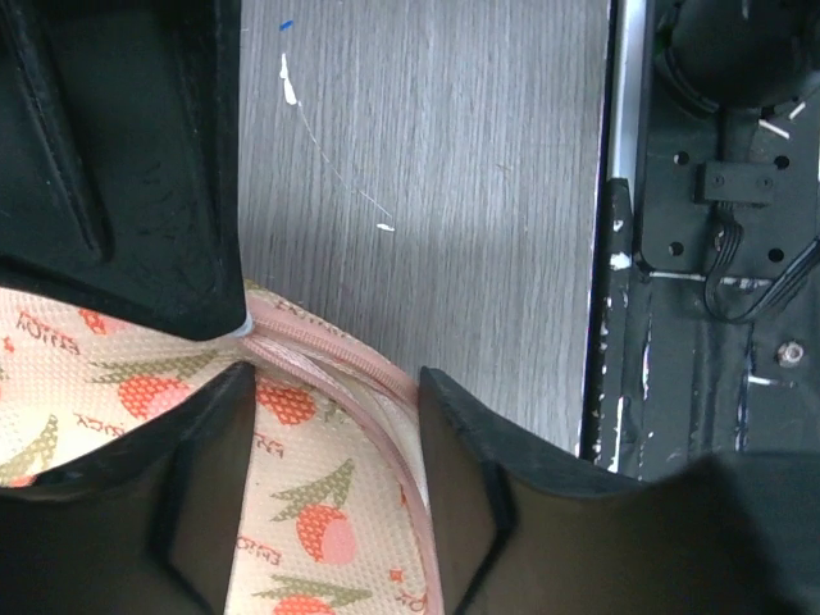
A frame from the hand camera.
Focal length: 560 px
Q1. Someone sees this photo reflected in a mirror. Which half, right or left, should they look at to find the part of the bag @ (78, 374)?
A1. right

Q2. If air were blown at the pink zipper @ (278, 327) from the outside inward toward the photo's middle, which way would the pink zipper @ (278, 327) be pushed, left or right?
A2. right

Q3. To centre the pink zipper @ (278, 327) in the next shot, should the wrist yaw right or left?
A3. left

